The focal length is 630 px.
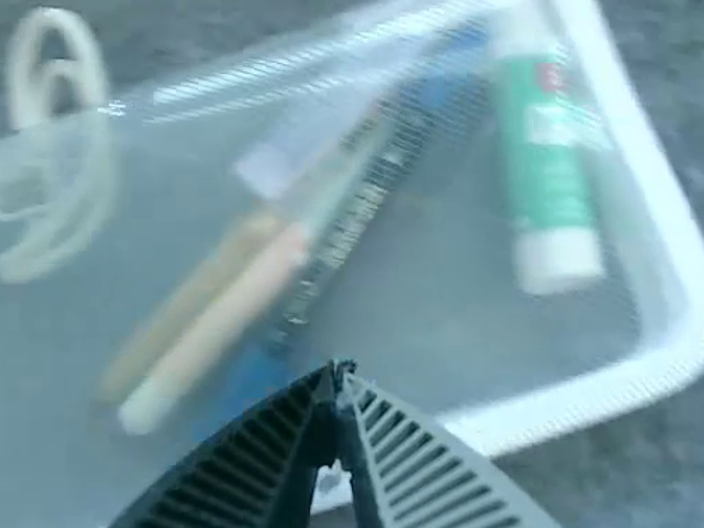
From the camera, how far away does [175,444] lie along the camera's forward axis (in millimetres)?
183

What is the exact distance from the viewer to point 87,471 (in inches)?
7.37

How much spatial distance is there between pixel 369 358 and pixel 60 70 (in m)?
0.159

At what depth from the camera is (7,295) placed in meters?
0.212

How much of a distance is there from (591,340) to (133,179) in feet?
0.502

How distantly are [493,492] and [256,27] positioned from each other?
0.184 metres

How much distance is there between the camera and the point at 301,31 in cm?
21.7

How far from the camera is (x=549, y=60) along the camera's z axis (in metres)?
0.193

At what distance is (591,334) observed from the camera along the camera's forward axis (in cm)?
16.7

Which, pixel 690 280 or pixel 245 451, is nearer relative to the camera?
pixel 245 451

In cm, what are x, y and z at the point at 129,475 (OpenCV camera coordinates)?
(-6.5, 6.2, 18.4)

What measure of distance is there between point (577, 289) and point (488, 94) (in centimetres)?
6.6

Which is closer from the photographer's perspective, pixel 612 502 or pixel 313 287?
pixel 612 502

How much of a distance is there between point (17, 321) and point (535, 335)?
0.539 ft

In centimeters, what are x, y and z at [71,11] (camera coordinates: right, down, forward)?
(-10.6, -9.5, 24.4)

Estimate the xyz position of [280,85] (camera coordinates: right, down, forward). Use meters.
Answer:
(-0.024, -0.059, 0.212)

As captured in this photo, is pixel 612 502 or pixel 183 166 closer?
pixel 612 502

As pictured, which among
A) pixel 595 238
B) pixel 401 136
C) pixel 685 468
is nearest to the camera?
pixel 685 468

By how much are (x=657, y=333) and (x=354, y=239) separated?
8.7 cm

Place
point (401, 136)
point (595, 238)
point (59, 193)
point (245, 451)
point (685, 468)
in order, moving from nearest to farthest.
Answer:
point (245, 451), point (685, 468), point (595, 238), point (401, 136), point (59, 193)

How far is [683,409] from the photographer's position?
157 millimetres

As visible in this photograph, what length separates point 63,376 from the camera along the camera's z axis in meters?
0.199

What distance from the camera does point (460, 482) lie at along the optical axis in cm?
9.0
